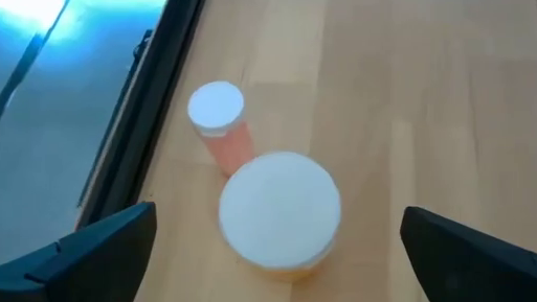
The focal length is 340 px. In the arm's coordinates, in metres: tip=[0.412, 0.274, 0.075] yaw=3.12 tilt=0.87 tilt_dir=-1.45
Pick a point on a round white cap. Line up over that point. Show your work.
Round white cap: pixel (280, 210)
Spot straight below the gripper: (283, 231)
Offset right in the picture ~ -0.001 m
Offset up in the picture ~ 0.008 m
Picture right, in the arm's axes = (cos(yaw), sin(yaw)) = (cos(3.12), sin(3.12)) = (-1.000, 0.022)
Picture up, in the arm's axes = (-sin(yaw), cos(yaw)) = (-0.022, -1.000)
Move = offset right * picture right + offset up * picture up = -0.001 * (-1.000, 0.022) + 0.008 * (-0.022, -1.000) = (0.001, -0.008) m
Target = tip + move = (0.412, 0.274) + (0.001, -0.008) = (0.413, 0.266) m
Distance to move = sqrt(0.001**2 + (-0.008)**2) = 0.008 m
Already lined up (within 0.02 m)? 0.008 < 0.02, so yes
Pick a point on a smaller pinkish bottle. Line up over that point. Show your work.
Smaller pinkish bottle: pixel (217, 99)
Spot straight below the gripper: (283, 231)
Offset right in the picture ~ -0.027 m
Offset up in the picture ~ 0.064 m
Picture right, in the arm's axes = (cos(yaw), sin(yaw)) = (cos(3.12), sin(3.12)) = (-1.000, 0.022)
Picture up, in the arm's axes = (-sin(yaw), cos(yaw)) = (-0.022, -1.000)
Move = offset right * picture right + offset up * picture up = -0.027 * (-1.000, 0.022) + 0.064 * (-0.022, -1.000) = (0.026, -0.065) m
Target = tip + move = (0.412, 0.274) + (0.026, -0.065) = (0.438, 0.209) m
Distance to move = sqrt(0.026**2 + (-0.065)**2) = 0.070 m
Already lined up (within 0.02 m)? 0.070 >= 0.02, so no
